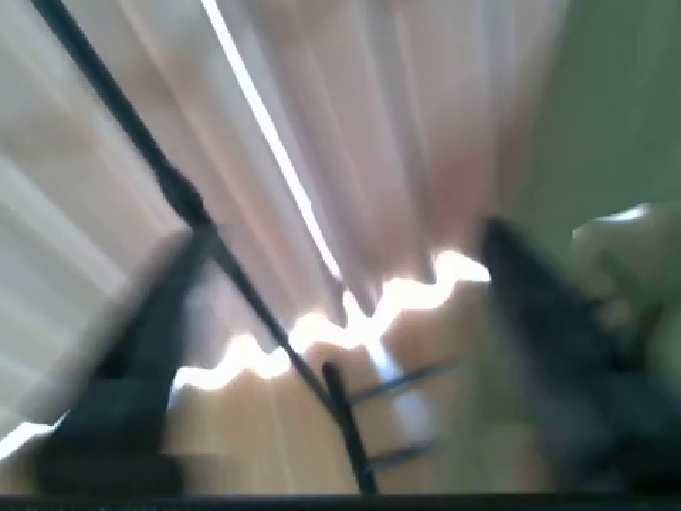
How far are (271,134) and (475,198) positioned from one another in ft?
1.52

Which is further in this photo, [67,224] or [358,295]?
[358,295]

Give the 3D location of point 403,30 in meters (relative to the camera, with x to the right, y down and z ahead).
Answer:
(0.095, -0.345, 0.704)

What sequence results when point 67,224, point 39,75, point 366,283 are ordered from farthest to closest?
1. point 366,283
2. point 67,224
3. point 39,75

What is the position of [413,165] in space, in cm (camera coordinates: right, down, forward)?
(13.7, -17.4, 89.3)

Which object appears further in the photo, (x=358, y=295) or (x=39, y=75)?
(x=358, y=295)

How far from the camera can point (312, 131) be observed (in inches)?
31.19

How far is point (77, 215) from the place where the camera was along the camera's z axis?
32.98 inches

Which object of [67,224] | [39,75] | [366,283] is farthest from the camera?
[366,283]

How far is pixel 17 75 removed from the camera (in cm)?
64.2

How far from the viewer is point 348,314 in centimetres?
118.6

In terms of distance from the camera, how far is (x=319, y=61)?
710 millimetres

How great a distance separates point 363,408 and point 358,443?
0.279ft

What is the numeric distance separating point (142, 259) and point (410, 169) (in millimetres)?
587

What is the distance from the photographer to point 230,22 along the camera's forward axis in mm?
641

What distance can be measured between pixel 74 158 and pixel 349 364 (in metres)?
0.77

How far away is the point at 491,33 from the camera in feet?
2.41

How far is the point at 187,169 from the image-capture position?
811 mm

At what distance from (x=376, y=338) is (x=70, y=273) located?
73.7 cm

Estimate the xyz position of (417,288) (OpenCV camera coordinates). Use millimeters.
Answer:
(193, 85, 1187)

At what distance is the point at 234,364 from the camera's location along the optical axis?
4.099 ft

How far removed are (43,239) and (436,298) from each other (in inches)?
36.00
